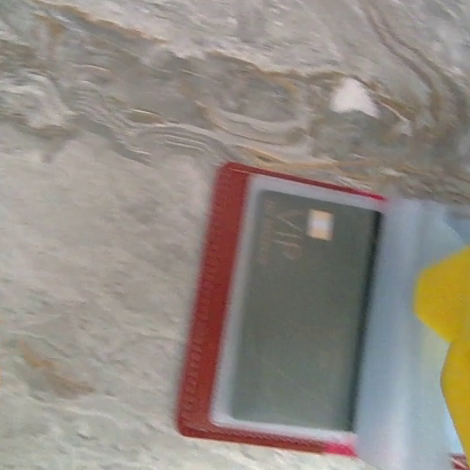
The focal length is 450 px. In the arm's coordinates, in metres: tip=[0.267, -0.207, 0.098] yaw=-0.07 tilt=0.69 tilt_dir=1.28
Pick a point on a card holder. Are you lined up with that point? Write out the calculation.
Card holder: pixel (312, 356)
Where the gripper would land, going straight down: (180, 335)
Error right in the picture ≈ 0.053 m
Error up in the picture ≈ -0.008 m
Picture right, in the arm's axes = (cos(yaw), sin(yaw)) = (cos(-0.07), sin(-0.07)) = (0.998, -0.070)
Picture up, in the arm's axes = (-sin(yaw), cos(yaw)) = (0.070, 0.998)
Move = error right · picture right + error up · picture up = 0.053 · (0.998, -0.070) + (-0.008) · (0.070, 0.998) = (0.052, -0.012) m
New position = tip + move = (0.267, -0.207) + (0.052, -0.012) = (0.319, -0.219) m
Distance to move = √(0.052² + (-0.012)²) = 0.053 m
Lined up (within 0.02 m)? 0.053 ≥ 0.02, so no
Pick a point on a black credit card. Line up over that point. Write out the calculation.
Black credit card: pixel (312, 246)
Where the gripper would land, going straight down: (180, 335)
Error right in the picture ≈ 0.054 m
Error up in the picture ≈ 0.035 m
Picture right, in the arm's axes = (cos(yaw), sin(yaw)) = (cos(-0.07), sin(-0.07)) = (0.998, -0.070)
Picture up, in the arm's axes = (-sin(yaw), cos(yaw)) = (0.070, 0.998)
Move = error right · picture right + error up · picture up = 0.054 · (0.998, -0.070) + 0.035 · (0.070, 0.998) = (0.056, 0.031) m
New position = tip + move = (0.267, -0.207) + (0.056, 0.031) = (0.323, -0.176) m
Distance to move = √(0.056² + 0.031²) = 0.064 m
Lined up to begin with (within 0.02 m)? 0.064 ≥ 0.02, so no
